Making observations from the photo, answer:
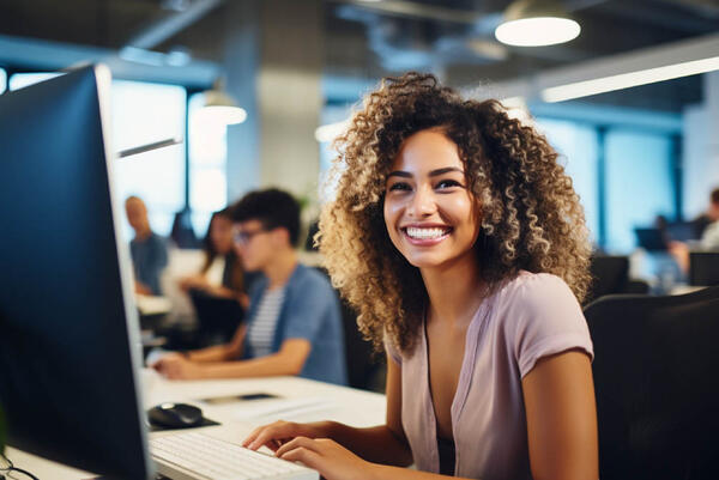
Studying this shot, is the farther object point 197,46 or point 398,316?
point 197,46

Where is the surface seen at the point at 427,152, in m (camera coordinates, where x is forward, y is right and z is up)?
(1.29, 0.12, 0.16)

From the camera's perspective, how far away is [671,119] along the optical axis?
37.0ft

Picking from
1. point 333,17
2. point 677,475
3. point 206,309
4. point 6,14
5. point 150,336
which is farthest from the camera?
point 333,17

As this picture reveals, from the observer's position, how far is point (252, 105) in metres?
6.95

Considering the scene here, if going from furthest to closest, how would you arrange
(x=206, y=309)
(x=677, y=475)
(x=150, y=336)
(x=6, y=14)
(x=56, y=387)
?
1. (x=6, y=14)
2. (x=206, y=309)
3. (x=150, y=336)
4. (x=677, y=475)
5. (x=56, y=387)

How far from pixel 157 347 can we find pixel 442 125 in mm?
2602

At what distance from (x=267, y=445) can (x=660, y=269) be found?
273 inches

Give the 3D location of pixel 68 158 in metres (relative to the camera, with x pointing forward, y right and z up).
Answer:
(0.69, -0.28, 0.08)

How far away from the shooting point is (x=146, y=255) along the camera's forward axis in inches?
196

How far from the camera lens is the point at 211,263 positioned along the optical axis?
16.8 ft

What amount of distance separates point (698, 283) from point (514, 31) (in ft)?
9.97

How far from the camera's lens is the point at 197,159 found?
937 cm

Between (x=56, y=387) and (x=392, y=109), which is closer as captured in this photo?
(x=56, y=387)

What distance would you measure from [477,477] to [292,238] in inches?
62.5

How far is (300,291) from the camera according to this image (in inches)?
99.4

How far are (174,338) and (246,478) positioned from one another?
352 centimetres

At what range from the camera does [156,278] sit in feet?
16.2

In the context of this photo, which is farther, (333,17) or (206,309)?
(333,17)

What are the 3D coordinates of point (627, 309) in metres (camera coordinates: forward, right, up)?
(1.38, 0.52, -0.14)

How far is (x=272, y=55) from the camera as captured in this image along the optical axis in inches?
272

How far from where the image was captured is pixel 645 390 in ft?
4.29

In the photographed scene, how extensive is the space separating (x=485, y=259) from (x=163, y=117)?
339 inches
